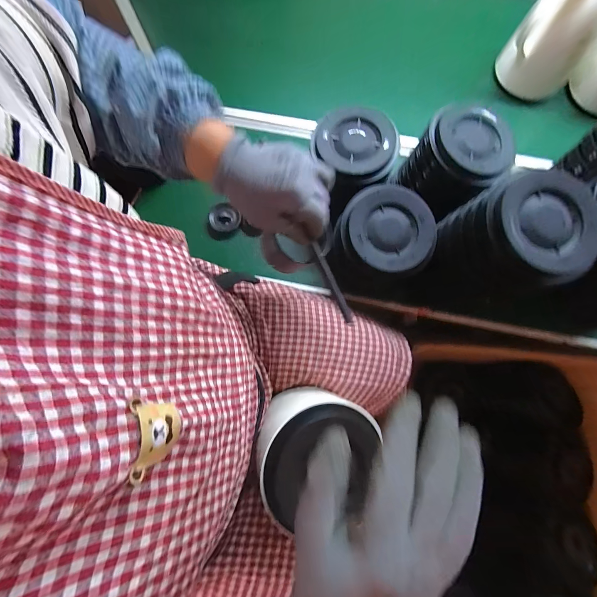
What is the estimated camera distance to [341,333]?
1.310 feet

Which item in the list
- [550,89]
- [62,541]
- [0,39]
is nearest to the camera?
[62,541]

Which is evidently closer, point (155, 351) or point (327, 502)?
point (327, 502)

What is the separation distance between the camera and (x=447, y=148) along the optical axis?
0.40 m

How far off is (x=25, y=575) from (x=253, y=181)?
0.936ft

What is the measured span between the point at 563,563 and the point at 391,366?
1.849ft

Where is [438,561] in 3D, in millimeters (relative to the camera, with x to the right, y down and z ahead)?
(79, 148, 159)

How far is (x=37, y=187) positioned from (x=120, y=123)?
0.405 feet

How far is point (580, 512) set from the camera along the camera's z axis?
0.55 metres

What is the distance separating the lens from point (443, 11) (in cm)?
63.0

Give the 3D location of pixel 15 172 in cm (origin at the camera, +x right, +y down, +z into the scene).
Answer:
(-15.4, -6.9, 15.4)

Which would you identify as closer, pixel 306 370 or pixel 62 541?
pixel 62 541

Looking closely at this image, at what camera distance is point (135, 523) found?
169 mm

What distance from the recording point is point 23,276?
0.15m

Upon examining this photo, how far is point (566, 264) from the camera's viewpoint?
1.030 feet

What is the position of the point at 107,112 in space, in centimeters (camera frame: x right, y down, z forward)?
(-16.5, -16.0, 24.4)

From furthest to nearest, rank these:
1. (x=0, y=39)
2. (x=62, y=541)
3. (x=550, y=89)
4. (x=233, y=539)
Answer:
(x=550, y=89), (x=233, y=539), (x=0, y=39), (x=62, y=541)

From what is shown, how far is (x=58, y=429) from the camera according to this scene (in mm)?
134

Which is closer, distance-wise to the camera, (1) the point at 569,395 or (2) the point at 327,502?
(2) the point at 327,502

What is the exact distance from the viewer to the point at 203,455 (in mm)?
213

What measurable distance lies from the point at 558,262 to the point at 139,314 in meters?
0.42

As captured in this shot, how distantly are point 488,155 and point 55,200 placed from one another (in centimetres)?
49.8

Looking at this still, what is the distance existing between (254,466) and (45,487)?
0.921 ft
